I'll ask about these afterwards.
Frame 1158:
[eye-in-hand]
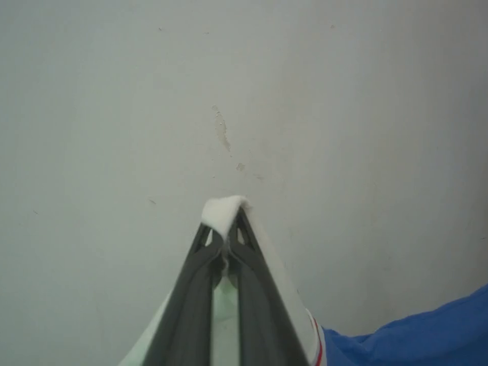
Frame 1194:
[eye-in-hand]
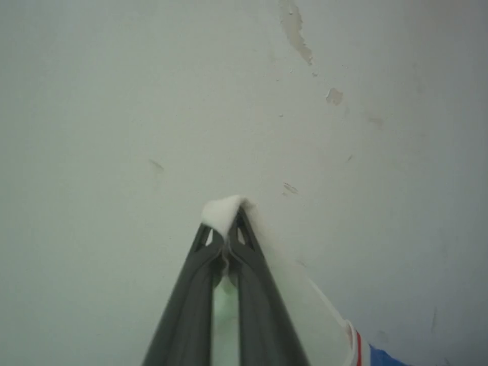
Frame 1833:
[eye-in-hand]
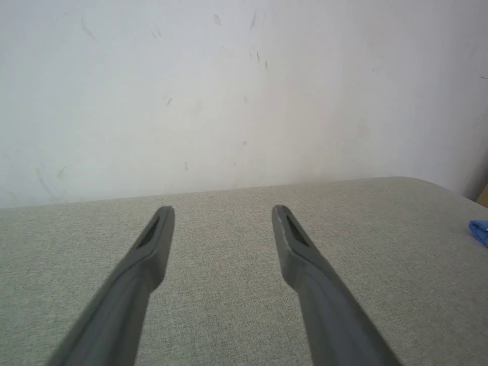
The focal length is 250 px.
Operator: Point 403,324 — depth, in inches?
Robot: 8.6 inches
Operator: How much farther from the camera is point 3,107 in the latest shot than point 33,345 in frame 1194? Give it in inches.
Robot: 6.3 inches
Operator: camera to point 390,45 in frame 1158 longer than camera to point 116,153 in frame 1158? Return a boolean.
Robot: true
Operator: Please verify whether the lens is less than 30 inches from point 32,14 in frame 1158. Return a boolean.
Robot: true
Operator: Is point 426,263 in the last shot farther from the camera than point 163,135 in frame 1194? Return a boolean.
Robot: true
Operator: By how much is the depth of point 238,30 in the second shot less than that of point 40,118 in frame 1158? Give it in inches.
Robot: 3.0 inches
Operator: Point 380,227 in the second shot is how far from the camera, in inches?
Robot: 9.8 inches
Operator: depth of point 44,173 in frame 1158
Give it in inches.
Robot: 13.4 inches
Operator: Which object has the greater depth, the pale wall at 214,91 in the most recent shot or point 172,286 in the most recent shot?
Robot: the pale wall at 214,91 in the most recent shot
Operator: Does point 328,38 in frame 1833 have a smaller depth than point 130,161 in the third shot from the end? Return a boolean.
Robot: false
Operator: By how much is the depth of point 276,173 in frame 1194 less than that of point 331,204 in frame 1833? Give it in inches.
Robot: 6.1 inches
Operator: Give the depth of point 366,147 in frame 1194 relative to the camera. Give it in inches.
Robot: 9.9 inches
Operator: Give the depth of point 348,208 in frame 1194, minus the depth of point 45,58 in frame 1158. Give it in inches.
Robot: -2.9 inches
